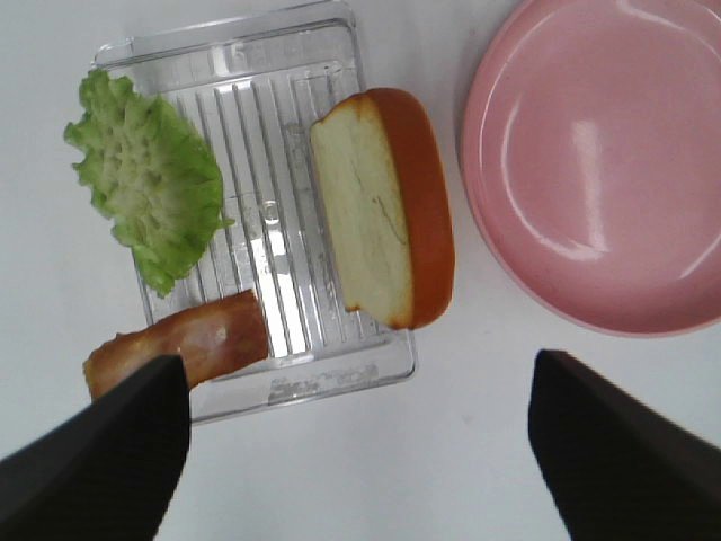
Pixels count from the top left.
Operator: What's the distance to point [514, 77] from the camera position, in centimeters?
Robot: 32.5 cm
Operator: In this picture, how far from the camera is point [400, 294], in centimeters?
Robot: 21.9 cm
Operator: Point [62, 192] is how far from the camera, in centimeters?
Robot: 32.7 cm
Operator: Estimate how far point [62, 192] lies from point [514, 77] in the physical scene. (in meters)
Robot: 0.272 m
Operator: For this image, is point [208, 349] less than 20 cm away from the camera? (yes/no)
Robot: No
